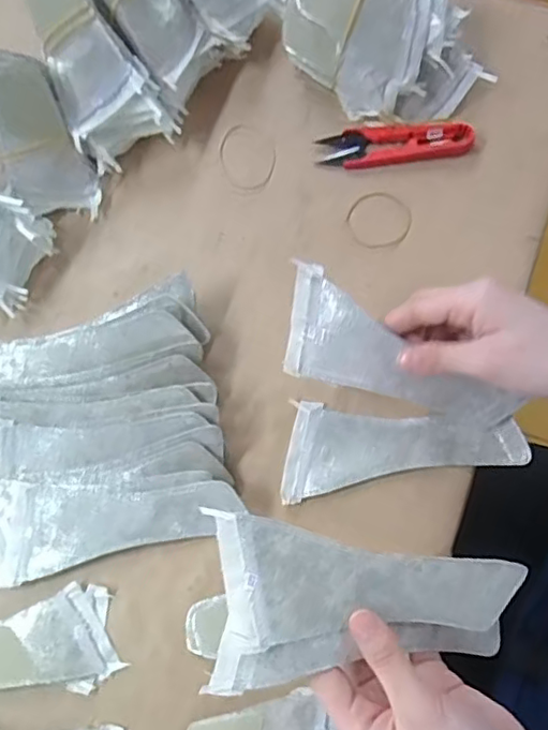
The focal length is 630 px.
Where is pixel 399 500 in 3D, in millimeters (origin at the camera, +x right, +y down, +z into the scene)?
(85, 92, 416)

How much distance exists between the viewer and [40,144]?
1.564 ft

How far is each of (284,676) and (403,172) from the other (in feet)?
1.198

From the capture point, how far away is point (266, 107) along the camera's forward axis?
521 millimetres

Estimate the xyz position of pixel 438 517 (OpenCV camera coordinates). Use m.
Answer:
(0.111, 0.103, 0.411)

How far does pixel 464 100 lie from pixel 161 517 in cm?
37.5

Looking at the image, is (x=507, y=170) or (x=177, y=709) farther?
(x=507, y=170)

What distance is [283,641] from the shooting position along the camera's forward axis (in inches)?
11.51

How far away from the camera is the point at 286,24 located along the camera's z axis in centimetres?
49.9

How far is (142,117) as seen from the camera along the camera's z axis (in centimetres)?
49.5

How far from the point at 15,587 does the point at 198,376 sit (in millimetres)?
185

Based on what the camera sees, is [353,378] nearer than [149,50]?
Yes

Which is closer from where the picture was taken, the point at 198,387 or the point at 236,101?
the point at 198,387

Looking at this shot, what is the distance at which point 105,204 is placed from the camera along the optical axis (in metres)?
0.513

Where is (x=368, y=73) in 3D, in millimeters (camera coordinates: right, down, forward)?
(70, -207, 488)

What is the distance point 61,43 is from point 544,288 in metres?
0.987

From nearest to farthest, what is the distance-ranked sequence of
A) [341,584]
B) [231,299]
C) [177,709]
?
[341,584] < [177,709] < [231,299]

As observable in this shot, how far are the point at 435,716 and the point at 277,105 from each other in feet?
1.450

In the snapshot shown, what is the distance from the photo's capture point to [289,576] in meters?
0.304

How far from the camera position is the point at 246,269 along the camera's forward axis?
488mm

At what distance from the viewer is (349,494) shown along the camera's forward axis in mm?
420

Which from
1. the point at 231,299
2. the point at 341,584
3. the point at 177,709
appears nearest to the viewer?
the point at 341,584

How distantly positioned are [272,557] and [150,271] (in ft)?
0.855
